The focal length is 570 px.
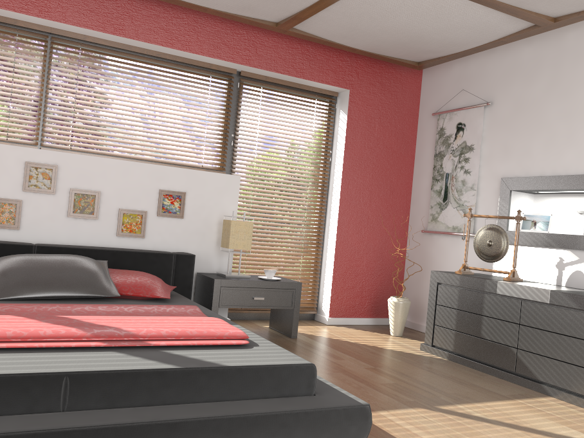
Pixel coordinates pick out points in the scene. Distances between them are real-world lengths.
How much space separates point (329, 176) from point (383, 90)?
94 centimetres

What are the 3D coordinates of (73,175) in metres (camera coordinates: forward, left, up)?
(3.97, 1.51, 0.30)

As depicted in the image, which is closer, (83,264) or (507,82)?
(83,264)

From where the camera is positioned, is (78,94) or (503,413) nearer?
(503,413)

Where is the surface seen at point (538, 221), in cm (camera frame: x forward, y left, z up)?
(428, -186, -2)

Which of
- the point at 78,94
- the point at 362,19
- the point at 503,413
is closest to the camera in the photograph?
the point at 503,413

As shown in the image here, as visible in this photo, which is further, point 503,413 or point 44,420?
point 503,413

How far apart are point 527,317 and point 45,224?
319cm

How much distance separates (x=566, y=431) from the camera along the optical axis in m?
2.65

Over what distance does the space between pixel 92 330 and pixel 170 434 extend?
627 mm

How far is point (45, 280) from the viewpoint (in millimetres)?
3144

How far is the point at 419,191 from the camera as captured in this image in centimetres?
535

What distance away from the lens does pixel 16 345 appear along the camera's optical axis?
2.03m

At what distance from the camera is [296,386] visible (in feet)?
7.21

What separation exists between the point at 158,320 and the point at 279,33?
3.01 m

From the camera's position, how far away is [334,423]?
2.10 m

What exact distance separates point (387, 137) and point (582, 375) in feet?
9.18

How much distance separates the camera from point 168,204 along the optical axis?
4.28 meters

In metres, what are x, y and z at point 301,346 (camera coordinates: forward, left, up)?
(4.01, -0.07, -0.90)

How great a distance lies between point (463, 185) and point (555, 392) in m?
2.03

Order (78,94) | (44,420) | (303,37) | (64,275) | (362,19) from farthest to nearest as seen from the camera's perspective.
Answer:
(303,37) > (78,94) > (362,19) > (64,275) > (44,420)

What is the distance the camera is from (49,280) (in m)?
3.15

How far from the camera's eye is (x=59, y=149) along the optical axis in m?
4.20
